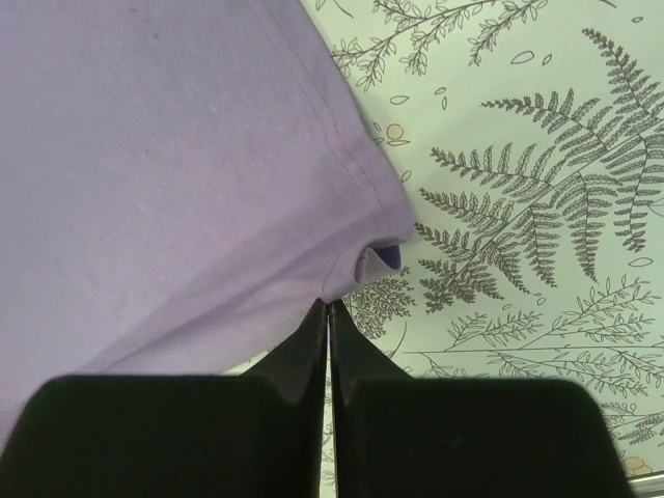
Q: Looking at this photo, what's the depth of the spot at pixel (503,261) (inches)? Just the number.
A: 8.0
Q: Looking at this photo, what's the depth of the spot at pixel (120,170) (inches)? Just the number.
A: 9.0
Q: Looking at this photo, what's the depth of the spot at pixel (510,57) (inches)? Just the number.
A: 6.4
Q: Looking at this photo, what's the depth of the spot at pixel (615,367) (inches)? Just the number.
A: 8.4
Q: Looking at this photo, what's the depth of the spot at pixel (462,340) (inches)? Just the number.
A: 9.0
